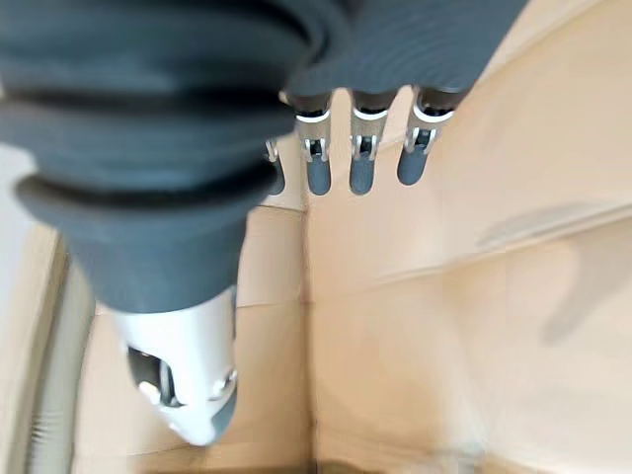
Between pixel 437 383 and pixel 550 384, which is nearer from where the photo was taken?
pixel 550 384

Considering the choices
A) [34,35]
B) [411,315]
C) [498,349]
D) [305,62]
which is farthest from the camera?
[411,315]

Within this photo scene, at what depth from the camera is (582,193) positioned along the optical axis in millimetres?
255

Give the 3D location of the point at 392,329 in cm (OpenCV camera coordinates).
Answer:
(11.3, 9.5, 38.8)

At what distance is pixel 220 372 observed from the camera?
0.252ft

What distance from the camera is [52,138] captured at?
0.042 m

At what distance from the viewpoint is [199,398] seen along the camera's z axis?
0.076 metres

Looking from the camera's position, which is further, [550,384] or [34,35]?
[550,384]

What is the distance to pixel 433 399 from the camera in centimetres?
33.8

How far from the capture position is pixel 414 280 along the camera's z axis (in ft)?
1.214

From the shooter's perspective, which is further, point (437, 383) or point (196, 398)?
point (437, 383)

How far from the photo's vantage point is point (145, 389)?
0.234 ft

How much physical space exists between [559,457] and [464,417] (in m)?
0.078

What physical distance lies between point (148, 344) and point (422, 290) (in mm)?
345

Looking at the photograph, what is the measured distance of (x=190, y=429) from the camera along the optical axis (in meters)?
0.082

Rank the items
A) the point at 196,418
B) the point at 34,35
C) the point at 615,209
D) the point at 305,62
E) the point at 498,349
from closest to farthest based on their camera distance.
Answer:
the point at 34,35 → the point at 305,62 → the point at 196,418 → the point at 615,209 → the point at 498,349

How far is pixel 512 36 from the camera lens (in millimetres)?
311

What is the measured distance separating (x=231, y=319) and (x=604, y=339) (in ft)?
0.970

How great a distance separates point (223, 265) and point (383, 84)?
5.3 centimetres

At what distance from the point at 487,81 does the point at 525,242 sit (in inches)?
6.91

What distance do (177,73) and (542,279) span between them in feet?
1.058

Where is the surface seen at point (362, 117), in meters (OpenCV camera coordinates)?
(0.026, -0.058, 0.133)

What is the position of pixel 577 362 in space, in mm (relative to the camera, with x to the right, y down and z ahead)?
(217, 86, 244)
